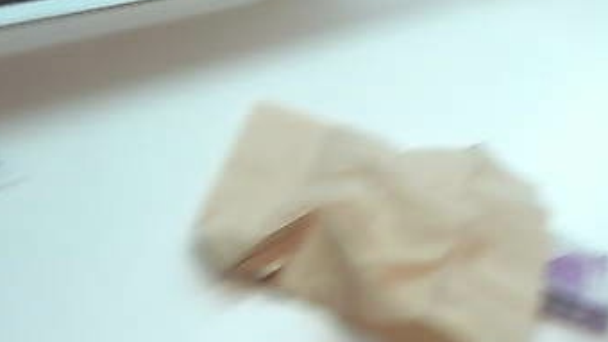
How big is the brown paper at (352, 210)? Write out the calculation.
Physical size ≈ 20.2 cm
Edge pixels: (232, 150), (539, 305)
Apparent size = √((539 - 232)² + (305 - 150)²) = 344 px
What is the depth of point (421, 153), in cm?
50.0
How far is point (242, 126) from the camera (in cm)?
51.1
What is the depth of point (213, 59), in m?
0.583
